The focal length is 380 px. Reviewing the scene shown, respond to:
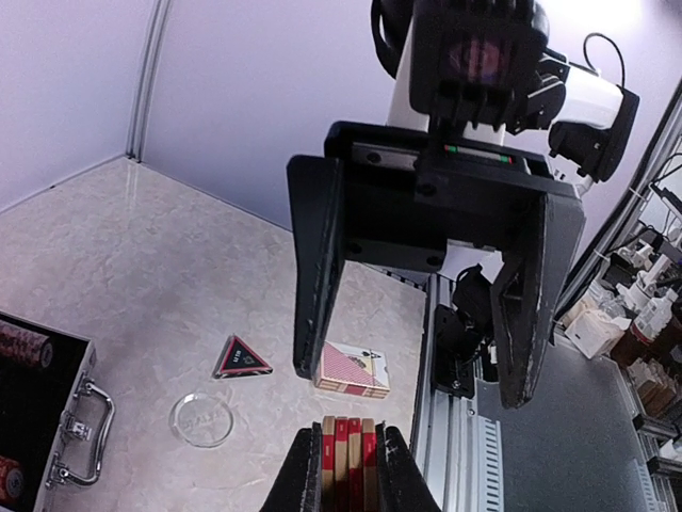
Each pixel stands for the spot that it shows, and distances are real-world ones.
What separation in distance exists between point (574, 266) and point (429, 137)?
2.312ft

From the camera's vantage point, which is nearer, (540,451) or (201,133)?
(540,451)

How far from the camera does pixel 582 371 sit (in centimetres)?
65.3

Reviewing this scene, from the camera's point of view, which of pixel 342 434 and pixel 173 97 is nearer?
pixel 342 434

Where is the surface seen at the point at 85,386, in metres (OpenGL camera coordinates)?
(-0.247, -0.125, -0.289)

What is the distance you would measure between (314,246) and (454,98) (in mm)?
68

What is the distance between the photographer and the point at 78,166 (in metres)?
0.62

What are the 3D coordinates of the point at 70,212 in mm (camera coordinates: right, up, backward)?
(-450, 72, -510)

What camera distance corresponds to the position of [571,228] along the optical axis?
12.2cm

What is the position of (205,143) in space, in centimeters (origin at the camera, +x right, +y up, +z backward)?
(-29.4, 24.2, -74.8)

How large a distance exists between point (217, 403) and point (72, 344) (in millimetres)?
169

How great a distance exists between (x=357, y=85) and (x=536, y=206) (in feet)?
1.86

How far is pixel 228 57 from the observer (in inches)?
25.49

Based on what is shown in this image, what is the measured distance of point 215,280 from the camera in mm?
525

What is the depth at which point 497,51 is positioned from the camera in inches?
3.28

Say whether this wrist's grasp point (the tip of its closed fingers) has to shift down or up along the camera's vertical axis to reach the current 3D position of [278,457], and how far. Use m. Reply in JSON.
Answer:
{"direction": "down", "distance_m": 0.153}

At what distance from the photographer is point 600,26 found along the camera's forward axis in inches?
17.99

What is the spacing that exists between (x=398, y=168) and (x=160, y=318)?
1.273 ft

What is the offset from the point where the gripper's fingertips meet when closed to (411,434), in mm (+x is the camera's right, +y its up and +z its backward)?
(85, -170, -332)

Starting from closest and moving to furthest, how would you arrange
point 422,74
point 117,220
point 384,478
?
point 384,478
point 422,74
point 117,220

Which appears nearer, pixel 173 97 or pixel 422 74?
pixel 422 74

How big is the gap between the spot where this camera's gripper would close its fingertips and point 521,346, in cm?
6.8

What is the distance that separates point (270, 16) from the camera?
1.944 ft

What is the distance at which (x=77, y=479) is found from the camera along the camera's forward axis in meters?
0.22

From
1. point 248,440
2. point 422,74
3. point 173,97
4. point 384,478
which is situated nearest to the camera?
point 384,478

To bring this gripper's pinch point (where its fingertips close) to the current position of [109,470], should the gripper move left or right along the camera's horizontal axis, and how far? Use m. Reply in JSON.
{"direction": "left", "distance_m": 0.213}

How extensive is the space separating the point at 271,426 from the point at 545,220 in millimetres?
348
